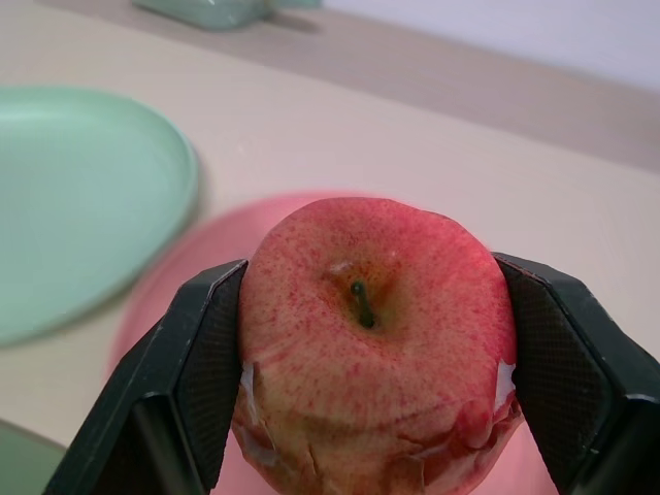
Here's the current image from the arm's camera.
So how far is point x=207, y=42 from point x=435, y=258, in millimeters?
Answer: The distance is about 432 mm.
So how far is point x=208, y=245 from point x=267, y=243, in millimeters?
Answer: The distance is about 124 mm.
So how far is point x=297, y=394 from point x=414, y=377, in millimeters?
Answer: The distance is about 20 mm.
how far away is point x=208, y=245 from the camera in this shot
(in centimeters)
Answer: 21 cm, roughly.
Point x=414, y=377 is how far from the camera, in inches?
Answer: Point x=414, y=377 sits about 3 in away.
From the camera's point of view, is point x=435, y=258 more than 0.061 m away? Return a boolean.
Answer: true
